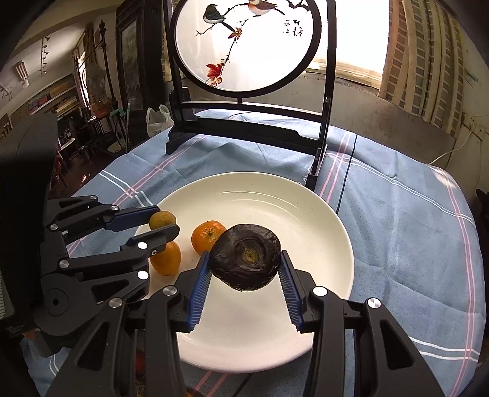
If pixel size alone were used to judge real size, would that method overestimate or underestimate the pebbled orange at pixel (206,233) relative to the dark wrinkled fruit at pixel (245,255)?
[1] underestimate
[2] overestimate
[1]
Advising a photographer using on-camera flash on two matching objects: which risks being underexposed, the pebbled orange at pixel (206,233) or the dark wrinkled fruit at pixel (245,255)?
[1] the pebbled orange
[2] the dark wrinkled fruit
[1]
